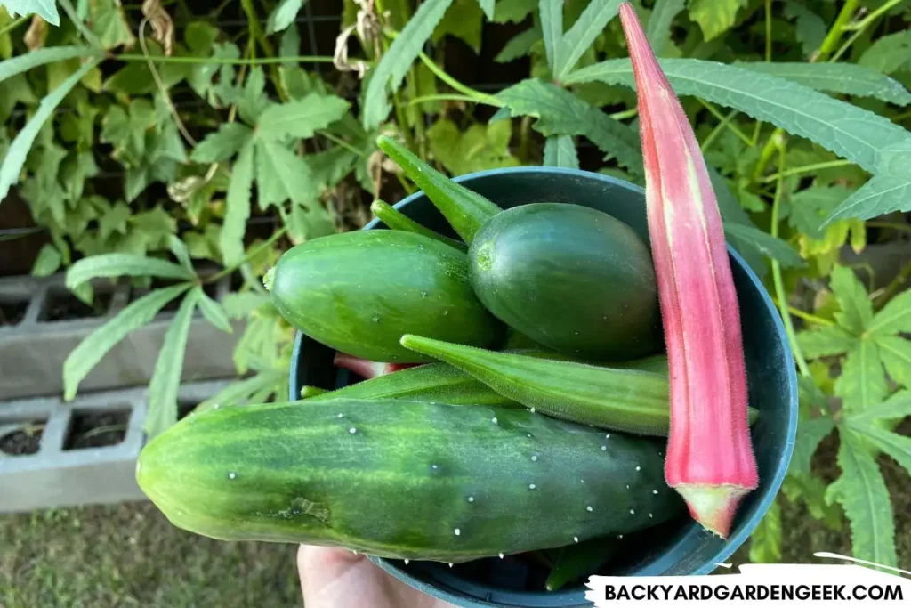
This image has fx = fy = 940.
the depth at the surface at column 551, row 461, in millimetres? 805 millimetres
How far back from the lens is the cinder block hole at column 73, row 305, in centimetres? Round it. 180 centimetres
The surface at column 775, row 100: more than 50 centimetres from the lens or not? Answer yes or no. Yes
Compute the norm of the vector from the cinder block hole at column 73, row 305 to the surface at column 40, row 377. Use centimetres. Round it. 15 centimetres
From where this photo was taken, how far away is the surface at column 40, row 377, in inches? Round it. 69 inches
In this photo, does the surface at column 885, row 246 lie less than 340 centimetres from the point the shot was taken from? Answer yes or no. Yes
